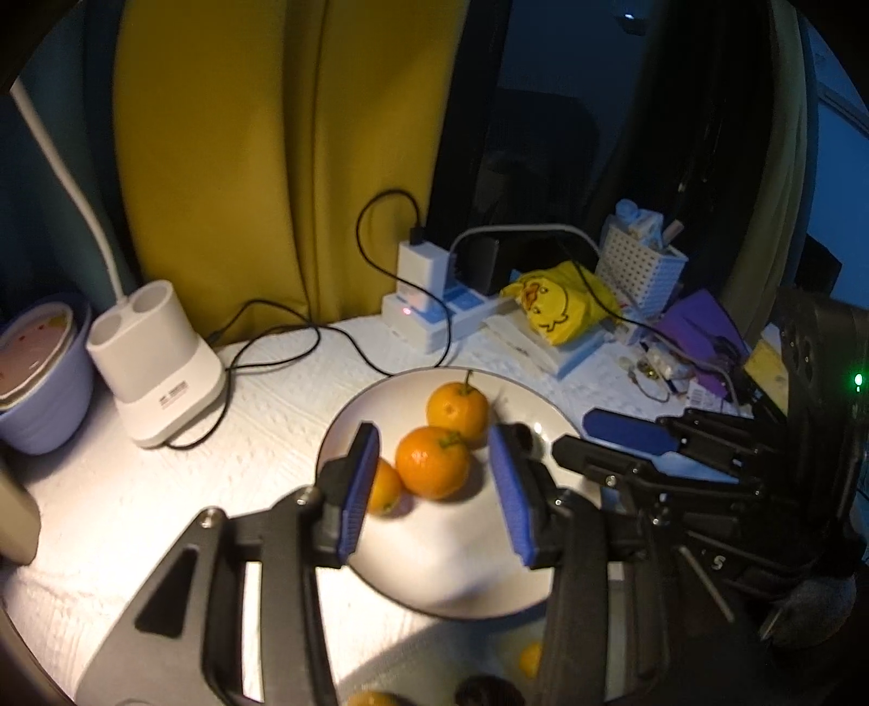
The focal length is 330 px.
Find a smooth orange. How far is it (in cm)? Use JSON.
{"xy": [433, 459], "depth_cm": 17.7}
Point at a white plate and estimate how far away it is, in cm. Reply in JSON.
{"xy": [445, 560], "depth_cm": 16.3}
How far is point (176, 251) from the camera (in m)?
0.199
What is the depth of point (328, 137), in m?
0.203
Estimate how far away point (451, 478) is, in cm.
17.8
